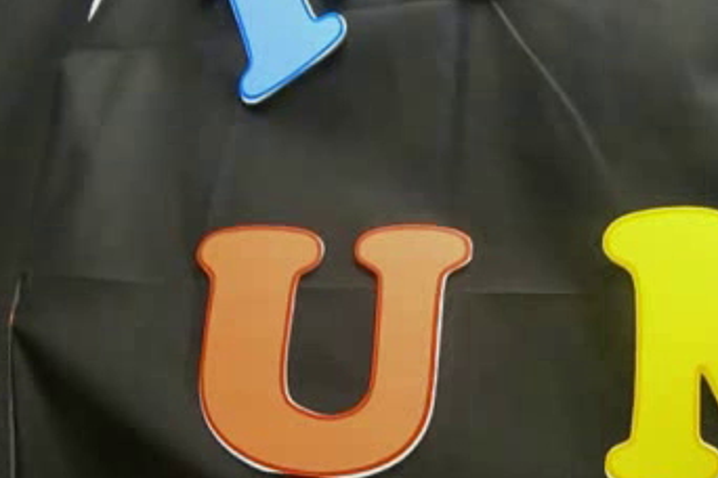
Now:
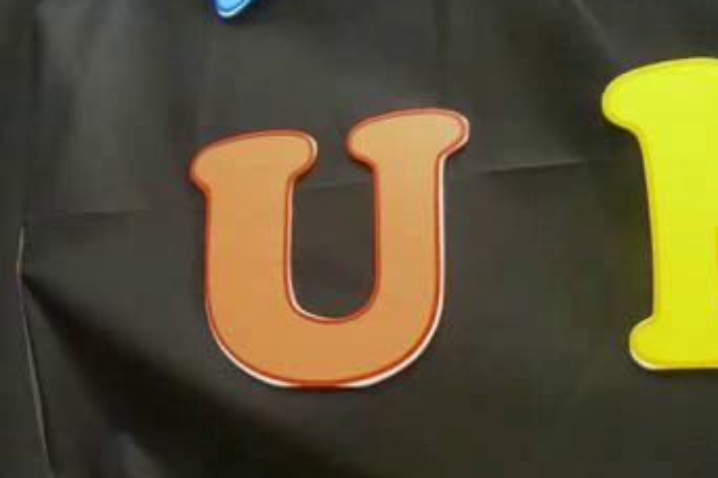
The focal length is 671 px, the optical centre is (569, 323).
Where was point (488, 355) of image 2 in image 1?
[469, 463]
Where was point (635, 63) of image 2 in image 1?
[635, 206]
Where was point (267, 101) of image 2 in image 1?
[280, 194]
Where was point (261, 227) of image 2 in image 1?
[262, 318]
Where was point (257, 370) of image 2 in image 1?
[242, 452]
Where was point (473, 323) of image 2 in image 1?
[458, 434]
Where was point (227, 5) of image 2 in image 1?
[252, 92]
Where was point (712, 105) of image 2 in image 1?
[702, 252]
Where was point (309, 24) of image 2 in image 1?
[330, 123]
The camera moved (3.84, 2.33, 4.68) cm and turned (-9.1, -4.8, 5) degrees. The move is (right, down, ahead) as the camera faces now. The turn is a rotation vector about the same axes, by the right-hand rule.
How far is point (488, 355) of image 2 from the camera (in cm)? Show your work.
Match in image 1: (469, 463)
Lens distortion: too large to triangulate
Depth by eye: about 55.4 cm
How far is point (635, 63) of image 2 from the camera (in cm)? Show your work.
Match in image 1: (635, 206)
Lens distortion: too large to triangulate
Depth by eye: about 50.3 cm
